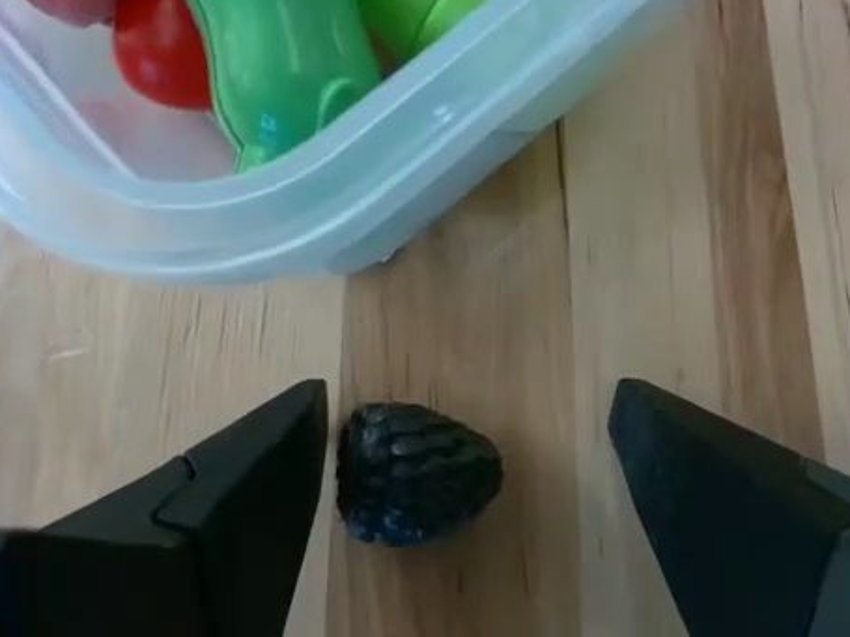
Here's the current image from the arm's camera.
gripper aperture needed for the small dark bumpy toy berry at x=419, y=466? 2.6 centimeters
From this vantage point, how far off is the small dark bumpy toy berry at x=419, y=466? 9.1 centimeters
